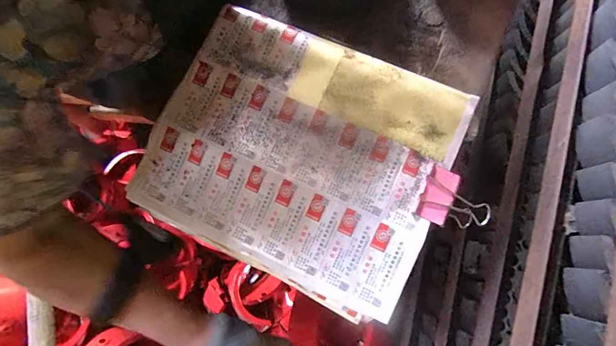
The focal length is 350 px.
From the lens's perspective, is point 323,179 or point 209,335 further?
point 209,335

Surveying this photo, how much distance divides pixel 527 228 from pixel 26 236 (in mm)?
538

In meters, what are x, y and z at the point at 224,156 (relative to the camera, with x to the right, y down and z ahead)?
(-0.081, -0.017, 0.343)

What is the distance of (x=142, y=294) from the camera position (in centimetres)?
37.5

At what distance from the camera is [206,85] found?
0.35 metres

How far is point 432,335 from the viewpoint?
0.56 m

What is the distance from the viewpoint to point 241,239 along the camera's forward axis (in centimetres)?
33.6

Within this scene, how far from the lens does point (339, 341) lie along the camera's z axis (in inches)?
25.27

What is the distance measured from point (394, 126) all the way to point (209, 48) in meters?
0.20

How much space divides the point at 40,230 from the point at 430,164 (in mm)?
374

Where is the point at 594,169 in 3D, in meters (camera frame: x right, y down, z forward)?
(0.274, -0.004, 0.338)

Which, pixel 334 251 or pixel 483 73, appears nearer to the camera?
pixel 334 251

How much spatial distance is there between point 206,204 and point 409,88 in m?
0.23

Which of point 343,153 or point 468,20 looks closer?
point 343,153

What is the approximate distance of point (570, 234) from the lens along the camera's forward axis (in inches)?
13.73

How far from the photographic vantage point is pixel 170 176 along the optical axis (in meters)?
0.35

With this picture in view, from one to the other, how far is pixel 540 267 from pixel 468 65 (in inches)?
8.19

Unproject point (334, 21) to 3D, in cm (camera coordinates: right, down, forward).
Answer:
(3.1, -17.4, 40.0)

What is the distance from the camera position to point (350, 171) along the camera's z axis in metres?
0.33

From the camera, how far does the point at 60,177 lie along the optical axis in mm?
291

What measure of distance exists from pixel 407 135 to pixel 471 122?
0.216 ft
